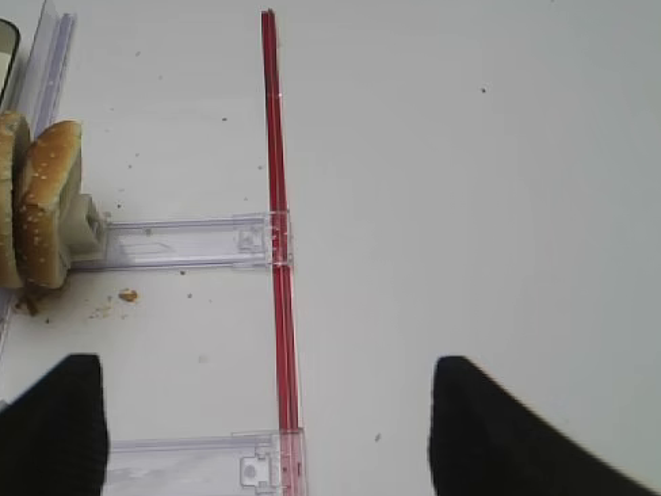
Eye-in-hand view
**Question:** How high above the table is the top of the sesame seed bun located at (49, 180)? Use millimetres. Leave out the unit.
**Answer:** 86

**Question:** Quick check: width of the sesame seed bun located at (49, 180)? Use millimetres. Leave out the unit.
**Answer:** 26

